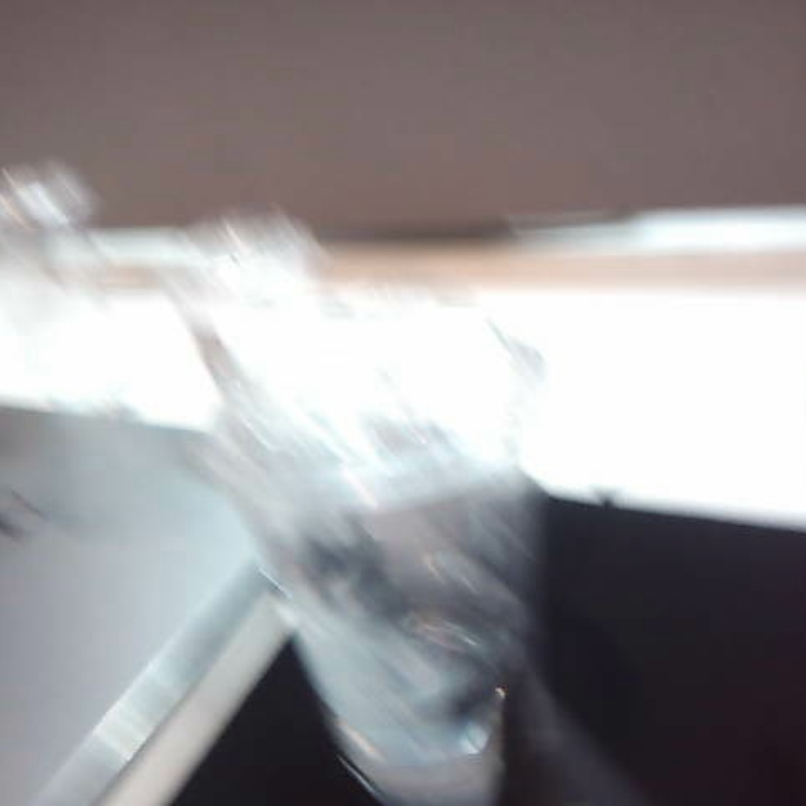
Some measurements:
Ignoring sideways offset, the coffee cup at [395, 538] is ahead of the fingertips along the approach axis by 73 millimeters.
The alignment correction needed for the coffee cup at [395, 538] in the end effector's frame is 29 millimeters to the right and 38 millimeters down.
